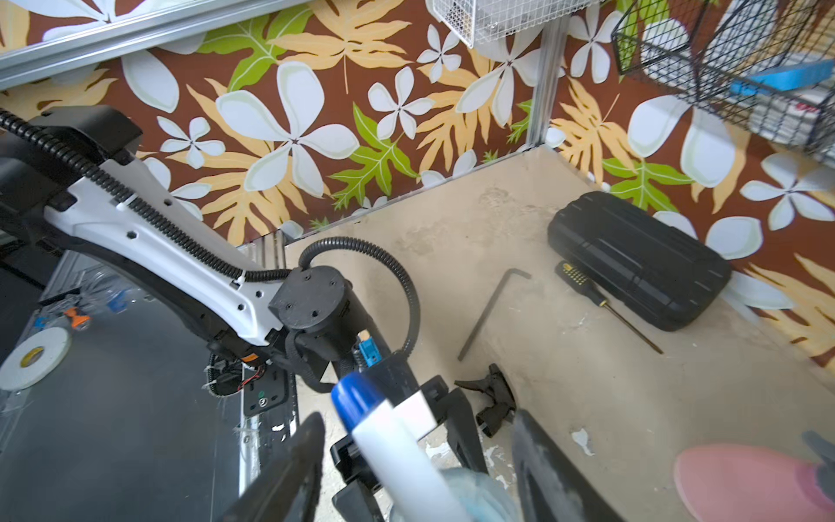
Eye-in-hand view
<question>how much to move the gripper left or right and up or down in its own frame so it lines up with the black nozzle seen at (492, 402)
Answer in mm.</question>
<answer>Move 113 mm to the right and 285 mm down.</answer>
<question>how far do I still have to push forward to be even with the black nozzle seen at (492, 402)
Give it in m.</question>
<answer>I'd say 0.243 m.</answer>
